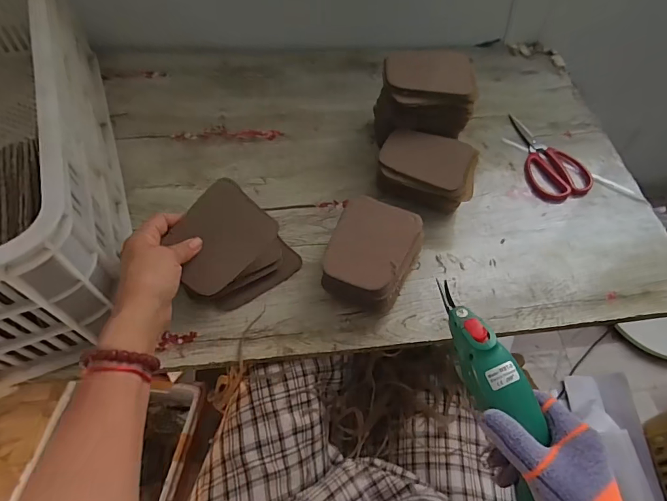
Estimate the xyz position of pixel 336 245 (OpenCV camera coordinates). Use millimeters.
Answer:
(5, -6, 480)

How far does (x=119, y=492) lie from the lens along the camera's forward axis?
32.0 cm

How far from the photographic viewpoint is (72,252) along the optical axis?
385 millimetres

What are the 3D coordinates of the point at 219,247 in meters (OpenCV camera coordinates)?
(-0.126, -0.003, 0.465)

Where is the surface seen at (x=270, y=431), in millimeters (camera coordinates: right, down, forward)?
(-66, 195, 445)

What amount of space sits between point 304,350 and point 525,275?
31.1 centimetres

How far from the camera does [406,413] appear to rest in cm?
52.0

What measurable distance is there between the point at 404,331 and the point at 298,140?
1.201ft

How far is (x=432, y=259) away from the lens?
1.791ft

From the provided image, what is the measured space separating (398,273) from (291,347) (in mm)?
152

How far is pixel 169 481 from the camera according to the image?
74.0cm

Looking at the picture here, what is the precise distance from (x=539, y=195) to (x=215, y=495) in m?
0.589

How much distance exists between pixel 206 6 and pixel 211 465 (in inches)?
31.64

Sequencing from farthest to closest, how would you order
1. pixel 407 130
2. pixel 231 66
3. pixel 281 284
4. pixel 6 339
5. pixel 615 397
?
pixel 615 397 > pixel 231 66 > pixel 407 130 > pixel 281 284 > pixel 6 339

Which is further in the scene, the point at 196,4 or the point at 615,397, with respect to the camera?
the point at 615,397

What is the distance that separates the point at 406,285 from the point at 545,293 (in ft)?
0.614

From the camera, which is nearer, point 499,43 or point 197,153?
point 197,153

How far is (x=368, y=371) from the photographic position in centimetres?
52.3

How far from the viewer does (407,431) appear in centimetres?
50.9

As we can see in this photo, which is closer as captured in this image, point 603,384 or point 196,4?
point 196,4

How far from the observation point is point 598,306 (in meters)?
0.505

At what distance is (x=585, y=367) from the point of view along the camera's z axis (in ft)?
3.384

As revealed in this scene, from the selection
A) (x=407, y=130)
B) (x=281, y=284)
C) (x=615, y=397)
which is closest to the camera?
(x=281, y=284)
